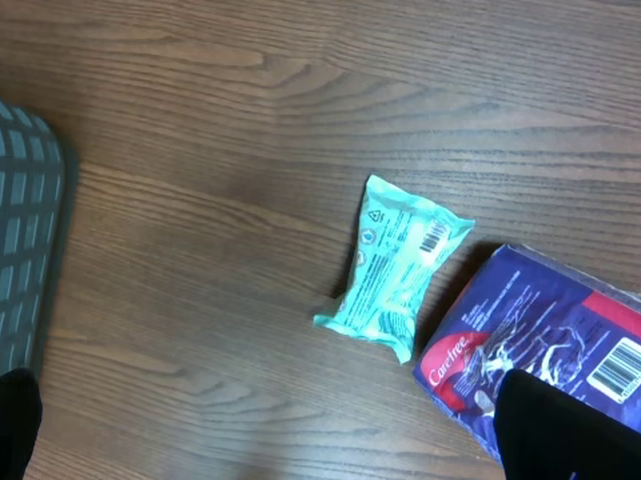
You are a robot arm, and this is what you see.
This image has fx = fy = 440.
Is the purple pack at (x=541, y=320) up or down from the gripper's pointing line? down
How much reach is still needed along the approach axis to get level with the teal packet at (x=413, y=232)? 22.6 centimetres
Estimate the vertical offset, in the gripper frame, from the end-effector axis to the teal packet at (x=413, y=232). down 6.5 centimetres
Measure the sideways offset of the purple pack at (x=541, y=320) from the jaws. right 17.6 centimetres
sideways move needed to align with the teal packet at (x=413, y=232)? right 11.6 centimetres
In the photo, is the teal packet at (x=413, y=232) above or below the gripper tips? above
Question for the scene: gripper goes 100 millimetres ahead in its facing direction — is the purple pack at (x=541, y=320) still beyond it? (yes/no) yes
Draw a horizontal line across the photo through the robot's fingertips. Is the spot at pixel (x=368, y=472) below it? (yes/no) yes
